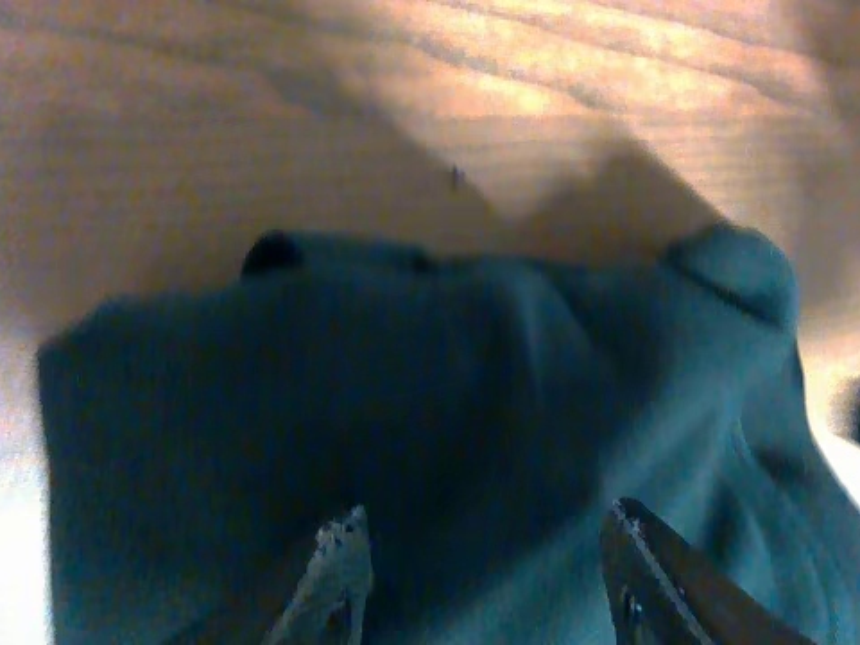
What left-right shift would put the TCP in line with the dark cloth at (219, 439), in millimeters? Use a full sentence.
Relative to the jaws, the side-to-side position of the dark cloth at (219, 439) is 59 mm left.
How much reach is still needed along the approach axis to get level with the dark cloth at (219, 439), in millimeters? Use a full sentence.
The forward offset of the dark cloth at (219, 439) from the gripper's fingertips along the gripper's pointing direction is 33 mm.
